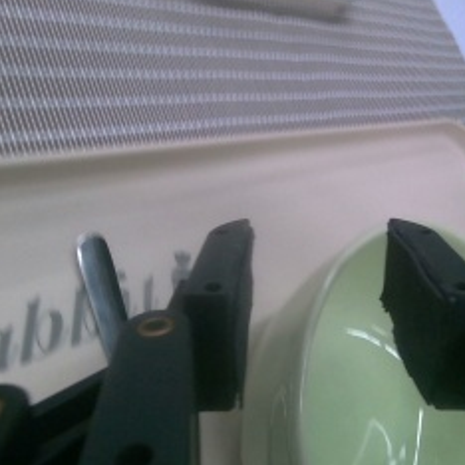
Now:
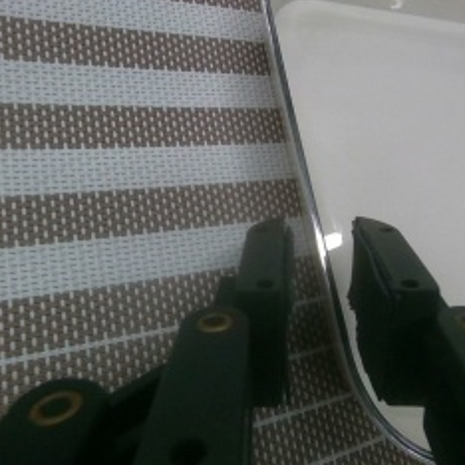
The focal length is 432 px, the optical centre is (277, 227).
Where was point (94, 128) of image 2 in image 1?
out of view
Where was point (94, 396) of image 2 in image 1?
on the gripper
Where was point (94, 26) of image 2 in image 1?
out of view
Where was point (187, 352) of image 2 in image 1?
on the gripper
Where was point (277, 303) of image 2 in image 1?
on the gripper
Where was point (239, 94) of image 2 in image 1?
out of view
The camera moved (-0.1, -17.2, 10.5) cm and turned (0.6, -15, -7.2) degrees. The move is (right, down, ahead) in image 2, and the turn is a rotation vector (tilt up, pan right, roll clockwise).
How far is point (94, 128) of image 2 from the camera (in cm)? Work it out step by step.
Same point in image 1: out of view, so can't triangulate
Depth by eye ≈ 10.5 cm
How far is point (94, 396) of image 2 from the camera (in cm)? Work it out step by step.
Same point in image 1: it moves with the camera, so can't triangulate
Depth by eye ≈ 5.7 cm
